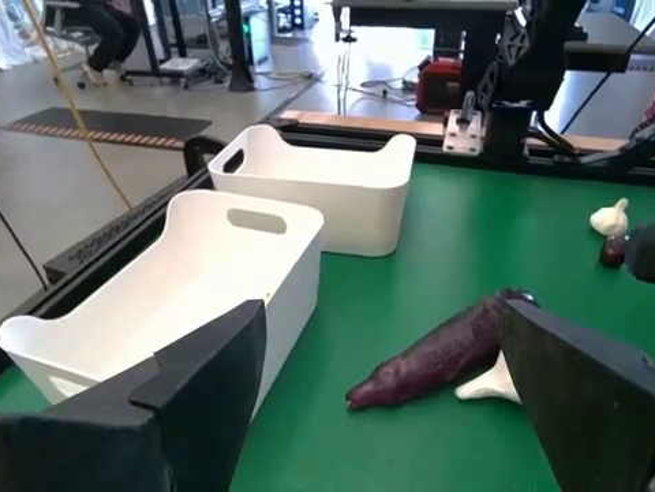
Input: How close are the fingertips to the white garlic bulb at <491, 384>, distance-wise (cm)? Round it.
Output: 21
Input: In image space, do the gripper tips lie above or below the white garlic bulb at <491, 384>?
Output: above
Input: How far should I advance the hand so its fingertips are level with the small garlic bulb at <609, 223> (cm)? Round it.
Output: 35
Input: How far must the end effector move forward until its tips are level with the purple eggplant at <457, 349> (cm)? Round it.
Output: 17
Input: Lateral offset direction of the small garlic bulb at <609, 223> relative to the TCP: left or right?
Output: right
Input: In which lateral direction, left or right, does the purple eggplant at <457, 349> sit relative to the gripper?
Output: right
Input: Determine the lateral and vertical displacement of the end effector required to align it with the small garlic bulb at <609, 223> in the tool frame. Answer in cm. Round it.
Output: 26 right, 7 down
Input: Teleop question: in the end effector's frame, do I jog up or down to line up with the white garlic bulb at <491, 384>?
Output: down
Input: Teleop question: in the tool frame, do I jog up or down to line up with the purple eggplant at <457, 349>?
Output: down
